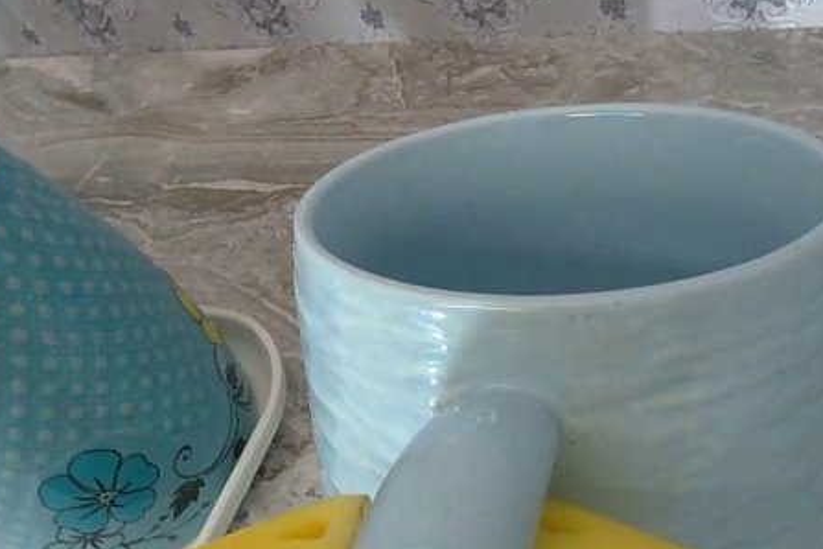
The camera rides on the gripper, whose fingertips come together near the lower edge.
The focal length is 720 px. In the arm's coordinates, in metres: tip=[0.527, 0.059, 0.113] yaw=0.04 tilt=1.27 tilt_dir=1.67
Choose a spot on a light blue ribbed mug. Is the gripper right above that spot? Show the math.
Light blue ribbed mug: pixel (645, 269)
Going straight down, the gripper lands at: (428, 529)
Gap right in the picture ≈ 0.042 m
Gap up in the picture ≈ 0.061 m
Picture right, in the arm's axes = (cos(yaw), sin(yaw)) = (cos(0.04), sin(0.04)) = (0.999, 0.040)
Picture up, in the arm's axes = (-sin(yaw), cos(yaw)) = (-0.040, 0.999)
Move = gap right · picture right + gap up · picture up = 0.042 · (0.999, 0.040) + 0.061 · (-0.040, 0.999) = (0.040, 0.063) m
Goal = tip + move = (0.527, 0.059) + (0.040, 0.063) = (0.567, 0.122) m
Length of the move = √(0.040² + 0.063²) = 0.075 m
Lined up (within 0.02 m)? 0.075 ≥ 0.02, so no
